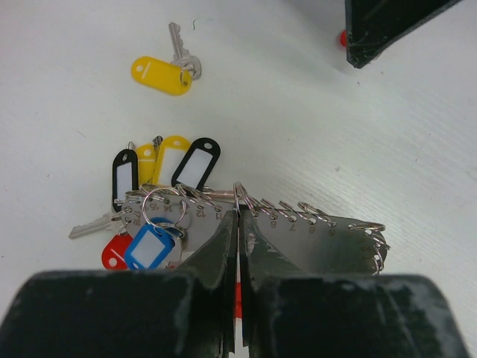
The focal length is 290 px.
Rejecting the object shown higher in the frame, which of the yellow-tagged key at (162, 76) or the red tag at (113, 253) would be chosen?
the red tag

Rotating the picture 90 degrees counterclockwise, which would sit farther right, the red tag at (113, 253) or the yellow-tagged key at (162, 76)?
the red tag

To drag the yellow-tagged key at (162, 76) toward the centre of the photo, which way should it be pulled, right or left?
right

